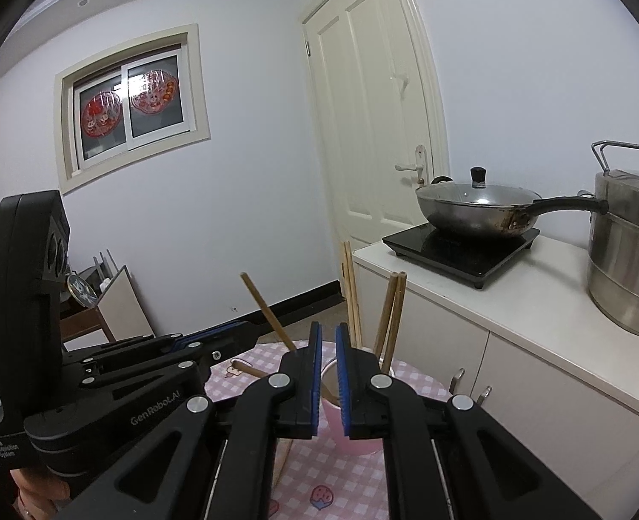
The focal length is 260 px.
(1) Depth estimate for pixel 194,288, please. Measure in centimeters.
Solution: That's 154.6 cm.
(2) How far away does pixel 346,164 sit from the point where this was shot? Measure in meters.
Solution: It's about 1.417 m away.
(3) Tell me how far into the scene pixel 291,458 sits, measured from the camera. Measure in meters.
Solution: I'd estimate 0.260 m.
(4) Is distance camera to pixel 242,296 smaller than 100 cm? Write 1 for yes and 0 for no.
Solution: 0
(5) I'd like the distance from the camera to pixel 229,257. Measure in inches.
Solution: It's roughly 62.8 in from the lens.
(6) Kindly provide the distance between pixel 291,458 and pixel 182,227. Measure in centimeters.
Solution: Close to 147.0 cm.
